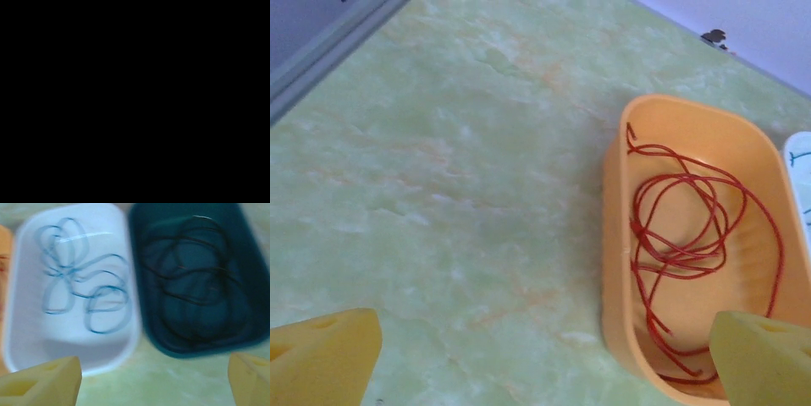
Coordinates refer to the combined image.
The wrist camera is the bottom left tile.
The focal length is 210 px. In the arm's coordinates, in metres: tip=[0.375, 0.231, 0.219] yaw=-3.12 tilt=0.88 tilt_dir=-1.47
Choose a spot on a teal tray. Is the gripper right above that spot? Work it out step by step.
Teal tray: pixel (151, 333)
Going straight down, the gripper lands at: (169, 376)
Gap right in the image ≈ -0.016 m
Gap up in the image ≈ 0.044 m
Image right, in the arm's axes = (cos(yaw), sin(yaw)) = (cos(-3.12), sin(-3.12)) = (-1.000, -0.022)
Image up, in the arm's axes = (-sin(yaw), cos(yaw)) = (0.022, -1.000)
Move = gap right * image right + gap up * image up = -0.016 * (-1.000, -0.022) + 0.044 * (0.022, -1.000) = (0.017, -0.044) m
New position = tip + move = (0.375, 0.231) + (0.017, -0.044) = (0.392, 0.187) m
Length of the move = sqrt(0.017^2 + (-0.044)^2) = 0.047 m
Lined up (within 0.02 m)? 0.047 >= 0.02, so no
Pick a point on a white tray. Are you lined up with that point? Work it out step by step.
White tray: pixel (27, 341)
Going straight down, the gripper lands at: (169, 376)
Gap right in the image ≈ -0.183 m
Gap up in the image ≈ 0.044 m
Image right, in the arm's axes = (cos(yaw), sin(yaw)) = (cos(-3.12), sin(-3.12)) = (-1.000, -0.022)
Image up, in the arm's axes = (-sin(yaw), cos(yaw)) = (0.022, -1.000)
Move = gap right * image right + gap up * image up = -0.183 * (-1.000, -0.022) + 0.044 * (0.022, -1.000) = (0.184, -0.040) m
New position = tip + move = (0.375, 0.231) + (0.184, -0.040) = (0.559, 0.191) m
Length of the move = sqrt(0.184^2 + (-0.040)^2) = 0.188 m
Lined up (within 0.02 m)? 0.188 >= 0.02, so no
